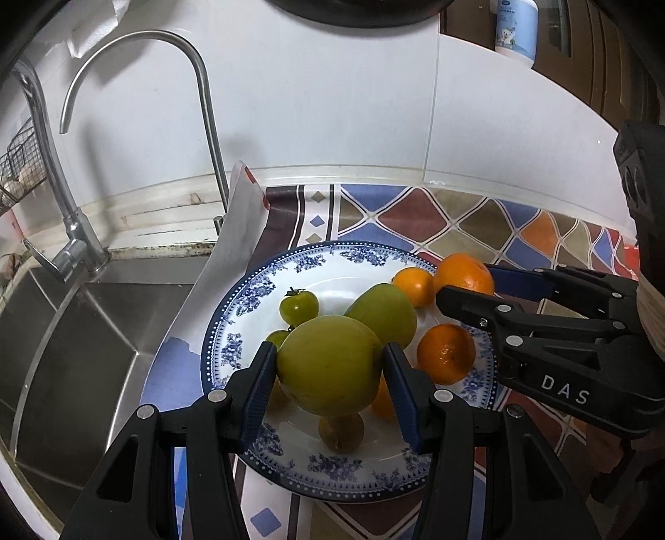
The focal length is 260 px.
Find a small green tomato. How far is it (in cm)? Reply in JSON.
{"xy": [298, 307], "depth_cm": 17.9}
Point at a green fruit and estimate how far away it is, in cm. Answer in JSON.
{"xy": [328, 366], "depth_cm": 9.5}
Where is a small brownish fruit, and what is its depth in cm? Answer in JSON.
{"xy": [341, 432], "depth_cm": 12.2}
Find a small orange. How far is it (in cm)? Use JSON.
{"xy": [414, 287], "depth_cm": 19.0}
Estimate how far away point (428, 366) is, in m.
0.14
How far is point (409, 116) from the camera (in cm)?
23.7
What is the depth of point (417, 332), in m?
0.18
